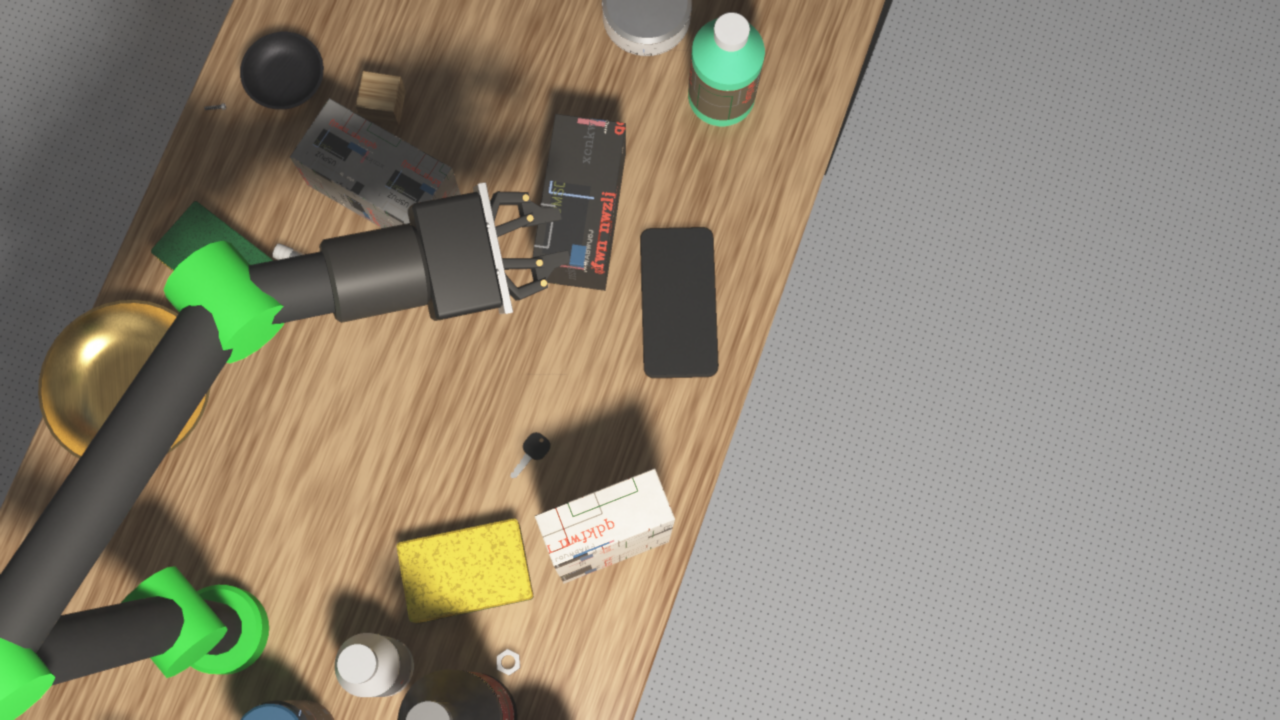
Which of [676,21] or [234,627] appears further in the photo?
[676,21]

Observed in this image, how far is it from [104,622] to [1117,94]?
1.69 m

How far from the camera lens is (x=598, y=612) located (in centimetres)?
129.2

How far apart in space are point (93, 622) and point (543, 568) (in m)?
0.42

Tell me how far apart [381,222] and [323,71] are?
0.16 meters

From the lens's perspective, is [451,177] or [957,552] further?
[957,552]

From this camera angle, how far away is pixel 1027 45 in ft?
7.17

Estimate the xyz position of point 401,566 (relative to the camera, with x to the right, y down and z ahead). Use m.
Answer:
(-0.206, 0.179, 1.266)

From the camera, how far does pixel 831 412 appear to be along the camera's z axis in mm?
2060

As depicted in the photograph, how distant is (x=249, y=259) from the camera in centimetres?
132.7

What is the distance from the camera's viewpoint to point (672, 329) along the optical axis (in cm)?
134.1

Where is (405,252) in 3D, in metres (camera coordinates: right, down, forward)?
(-0.163, -0.075, 1.017)

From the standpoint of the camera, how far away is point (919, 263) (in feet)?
6.92

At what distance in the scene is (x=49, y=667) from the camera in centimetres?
92.7

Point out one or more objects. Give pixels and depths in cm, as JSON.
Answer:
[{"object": "phone", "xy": [678, 303], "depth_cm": 134.7}]

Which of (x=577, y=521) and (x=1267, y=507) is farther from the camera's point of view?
(x=1267, y=507)

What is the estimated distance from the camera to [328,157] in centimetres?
130.4

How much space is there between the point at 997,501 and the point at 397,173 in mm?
1084
